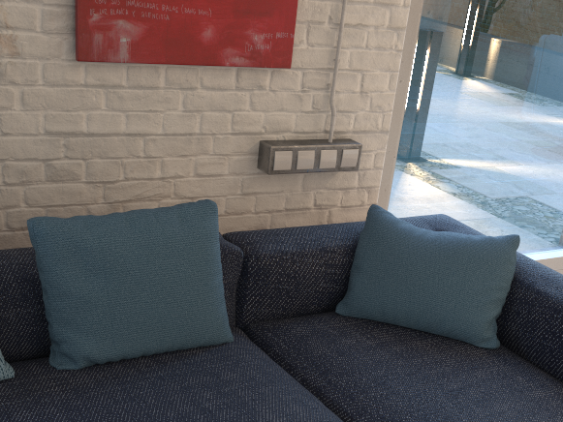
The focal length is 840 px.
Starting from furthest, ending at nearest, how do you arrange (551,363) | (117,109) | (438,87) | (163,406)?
1. (438,87)
2. (117,109)
3. (551,363)
4. (163,406)

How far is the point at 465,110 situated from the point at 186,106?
1.35 metres

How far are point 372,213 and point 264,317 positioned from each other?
53cm

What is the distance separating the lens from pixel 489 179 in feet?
13.0

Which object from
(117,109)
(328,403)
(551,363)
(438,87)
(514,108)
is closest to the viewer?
(328,403)

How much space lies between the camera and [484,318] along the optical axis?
2702 millimetres

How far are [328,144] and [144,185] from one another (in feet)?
2.29

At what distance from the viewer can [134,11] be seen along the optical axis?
273cm

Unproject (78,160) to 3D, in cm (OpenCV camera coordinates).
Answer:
(-64, -15, 280)

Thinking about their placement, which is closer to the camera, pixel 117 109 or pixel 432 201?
pixel 117 109

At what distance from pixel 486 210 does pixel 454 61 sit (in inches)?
29.8

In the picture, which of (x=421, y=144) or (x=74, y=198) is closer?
(x=74, y=198)

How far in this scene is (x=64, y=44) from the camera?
106 inches

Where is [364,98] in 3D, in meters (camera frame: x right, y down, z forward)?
(0.31, -0.41, 3.31)

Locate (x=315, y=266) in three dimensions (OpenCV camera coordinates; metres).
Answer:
(0.11, 0.18, 2.84)

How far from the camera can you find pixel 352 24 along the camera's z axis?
318cm

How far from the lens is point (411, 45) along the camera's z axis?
11.1 ft

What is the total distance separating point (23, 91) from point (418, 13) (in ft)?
4.93

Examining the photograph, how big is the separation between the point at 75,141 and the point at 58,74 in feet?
0.68

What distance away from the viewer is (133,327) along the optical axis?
234cm

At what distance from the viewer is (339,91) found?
3.24m

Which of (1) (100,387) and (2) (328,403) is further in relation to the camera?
(2) (328,403)

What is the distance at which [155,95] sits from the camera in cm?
287
